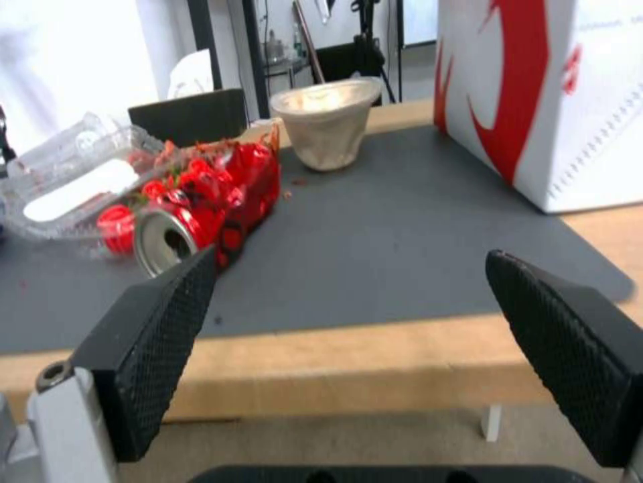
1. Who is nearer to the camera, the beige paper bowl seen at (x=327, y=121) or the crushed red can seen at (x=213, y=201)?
Should be the crushed red can.
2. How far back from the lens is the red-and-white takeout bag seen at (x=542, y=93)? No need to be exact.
Roughly 0.23m.
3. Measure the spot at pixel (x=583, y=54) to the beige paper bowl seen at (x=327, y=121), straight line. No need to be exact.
My estimate is 0.22m.
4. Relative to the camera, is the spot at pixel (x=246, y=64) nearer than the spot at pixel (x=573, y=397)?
No
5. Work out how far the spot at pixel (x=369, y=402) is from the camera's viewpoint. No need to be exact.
The spot at pixel (x=369, y=402) sits about 0.16m away.
